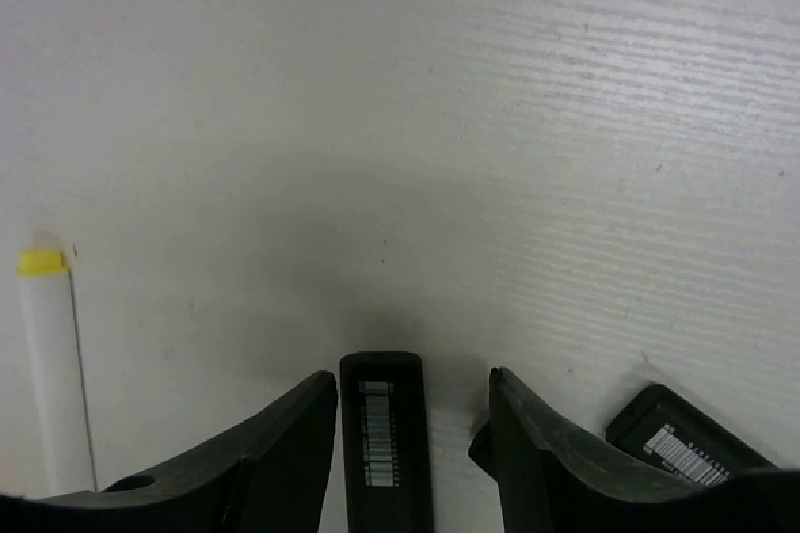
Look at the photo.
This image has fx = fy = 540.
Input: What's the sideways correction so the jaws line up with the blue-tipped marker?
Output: 0.8 centimeters to the left.
